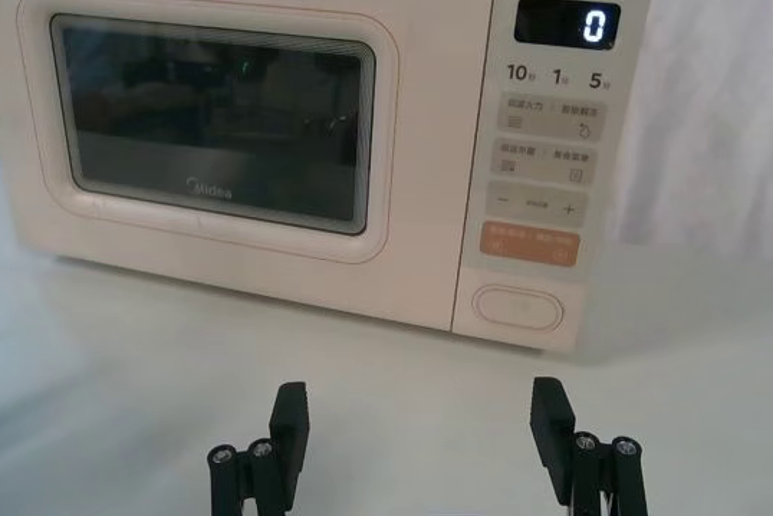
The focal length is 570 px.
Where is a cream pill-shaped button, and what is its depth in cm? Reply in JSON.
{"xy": [519, 305], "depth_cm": 36.8}
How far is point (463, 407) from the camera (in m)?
0.341
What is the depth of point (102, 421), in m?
0.308
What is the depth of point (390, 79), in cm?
33.6
